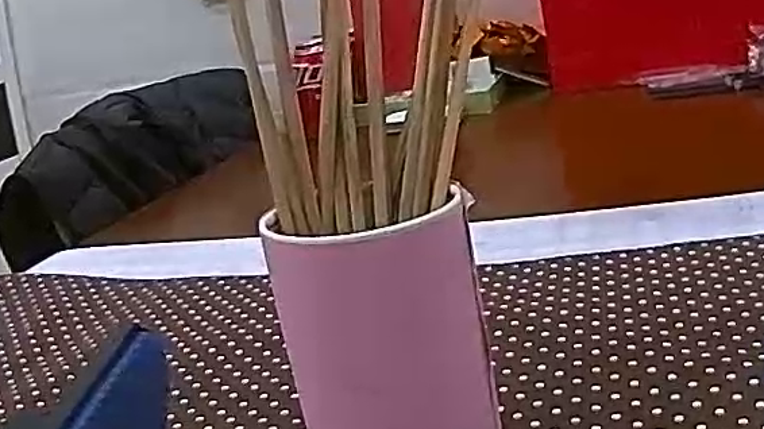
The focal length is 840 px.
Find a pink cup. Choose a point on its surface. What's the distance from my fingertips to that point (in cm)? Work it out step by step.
Where the fingertips would meet: at (480, 325), depth ≈ 12.9 cm
Pink cup: at (382, 315), depth ≈ 28.9 cm
Ahead = object depth - fingertip depth = 28.9 - 12.9 = 16.0 cm
Right of the fingertips ≈ -3.3 cm
Down from the fingertips ≈ 4.2 cm
Straight-line distance = √(ahead² + right² + down²) = √(16.0² + (-3.3)² + 4.2²) = 16.9 cm
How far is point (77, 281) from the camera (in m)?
0.573
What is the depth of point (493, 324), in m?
0.441
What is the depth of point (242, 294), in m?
0.536
